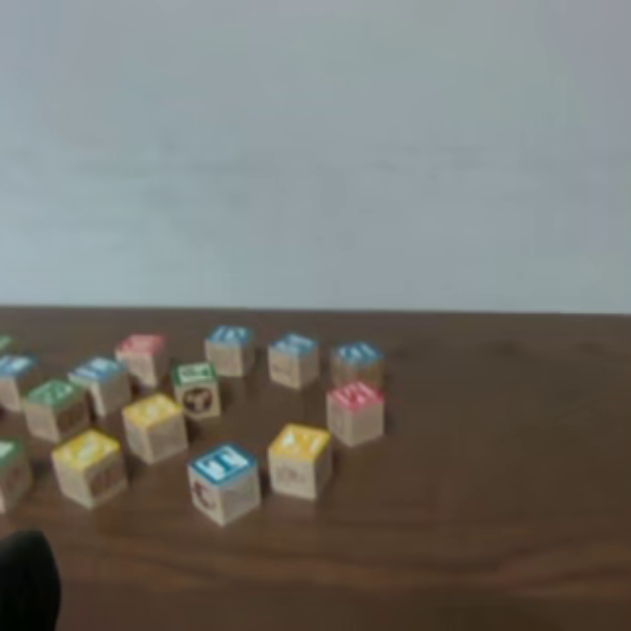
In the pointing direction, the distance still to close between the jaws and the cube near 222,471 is 22.7 cm.
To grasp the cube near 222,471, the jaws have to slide left.
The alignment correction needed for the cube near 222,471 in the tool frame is 8.3 cm to the left and 14.1 cm down.
